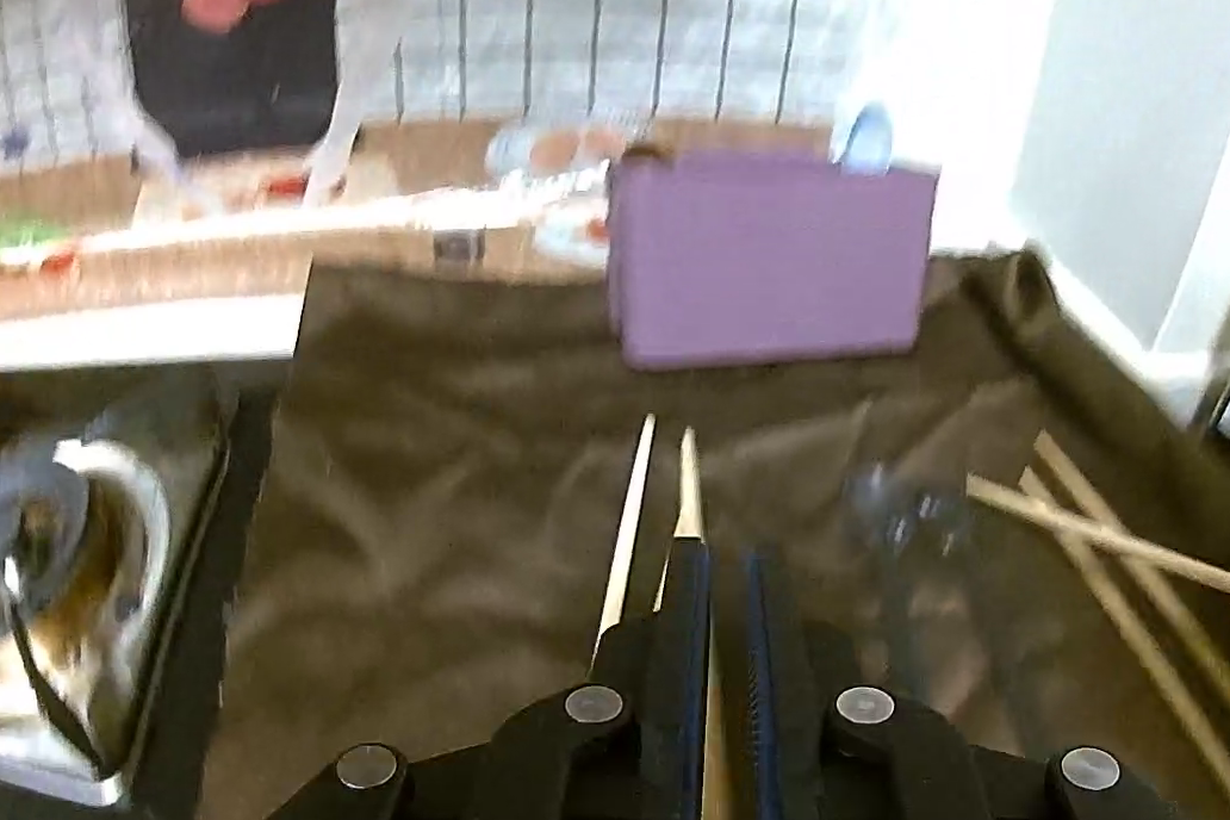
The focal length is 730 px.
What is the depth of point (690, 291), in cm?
38.7
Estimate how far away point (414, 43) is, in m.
0.385
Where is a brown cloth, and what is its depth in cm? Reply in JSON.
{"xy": [432, 538], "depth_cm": 28.6}
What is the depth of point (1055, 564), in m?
0.313
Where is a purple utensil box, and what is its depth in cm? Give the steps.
Location: (735, 258)
Edge pixels: (772, 153), (772, 360)
Apparent size = 360 − 153 = 207 px
Real size ≈ 11.6 cm
Distance from the camera = focal length × real size ÷ apparent size = 730 × 11.6 ÷ 207 = 40.9 cm
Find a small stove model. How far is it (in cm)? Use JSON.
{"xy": [113, 510], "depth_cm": 26.2}
